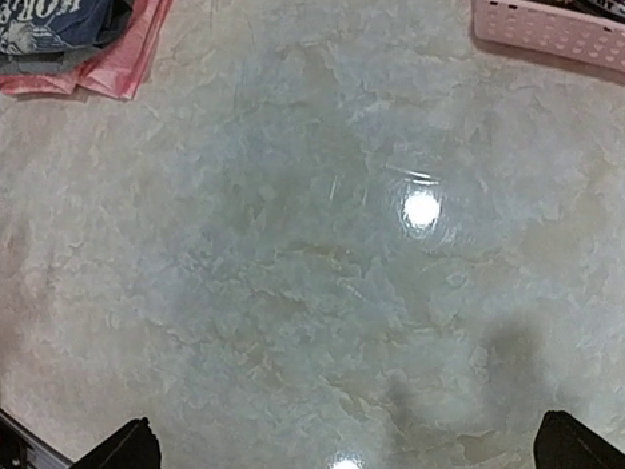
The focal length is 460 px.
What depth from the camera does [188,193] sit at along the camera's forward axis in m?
0.432

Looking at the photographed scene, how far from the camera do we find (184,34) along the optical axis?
17.84 inches

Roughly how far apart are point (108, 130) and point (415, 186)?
0.344 meters

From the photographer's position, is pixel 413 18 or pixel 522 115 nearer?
pixel 522 115

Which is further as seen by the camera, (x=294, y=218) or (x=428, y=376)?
(x=294, y=218)

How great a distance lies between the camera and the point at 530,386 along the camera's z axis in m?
0.324

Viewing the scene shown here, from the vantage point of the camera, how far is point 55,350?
478 millimetres

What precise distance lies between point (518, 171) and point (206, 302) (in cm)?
29.9

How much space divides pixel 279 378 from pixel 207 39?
0.345m

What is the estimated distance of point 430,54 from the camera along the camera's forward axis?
37.0 cm

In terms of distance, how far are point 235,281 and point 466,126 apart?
243 mm

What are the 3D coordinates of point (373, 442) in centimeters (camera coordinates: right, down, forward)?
(4.9, 17.8, 35.9)

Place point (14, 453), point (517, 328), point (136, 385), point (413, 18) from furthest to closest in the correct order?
point (14, 453), point (136, 385), point (413, 18), point (517, 328)

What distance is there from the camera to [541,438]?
9.1 centimetres

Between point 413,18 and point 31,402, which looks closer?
point 413,18

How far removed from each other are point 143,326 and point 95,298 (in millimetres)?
74

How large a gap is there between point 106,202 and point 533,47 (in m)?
0.452

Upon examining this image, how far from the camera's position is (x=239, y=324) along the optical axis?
40.4cm

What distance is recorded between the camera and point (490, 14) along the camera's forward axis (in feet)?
0.995

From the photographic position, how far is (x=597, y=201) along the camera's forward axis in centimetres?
31.8

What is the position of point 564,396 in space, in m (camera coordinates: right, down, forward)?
(0.201, 0.133, 0.314)

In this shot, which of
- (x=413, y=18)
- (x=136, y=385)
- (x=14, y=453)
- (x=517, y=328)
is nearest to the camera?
(x=517, y=328)

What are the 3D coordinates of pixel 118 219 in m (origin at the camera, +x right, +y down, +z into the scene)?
(-0.208, -0.014, 0.458)
